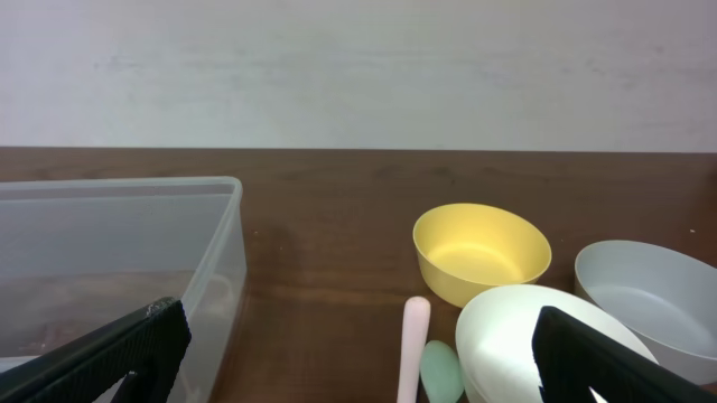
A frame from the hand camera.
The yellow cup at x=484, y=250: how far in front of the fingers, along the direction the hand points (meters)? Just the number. 0.252
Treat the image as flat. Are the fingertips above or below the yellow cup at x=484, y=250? Below
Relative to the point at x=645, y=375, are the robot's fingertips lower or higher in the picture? Higher
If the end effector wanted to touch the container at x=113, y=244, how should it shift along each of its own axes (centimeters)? 23.1 left, 10.9 down, 22.0 forward
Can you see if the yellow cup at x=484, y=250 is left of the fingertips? No
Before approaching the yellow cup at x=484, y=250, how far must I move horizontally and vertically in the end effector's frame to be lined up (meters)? 0.133 right, 0.134 down
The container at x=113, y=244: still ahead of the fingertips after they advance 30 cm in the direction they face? No
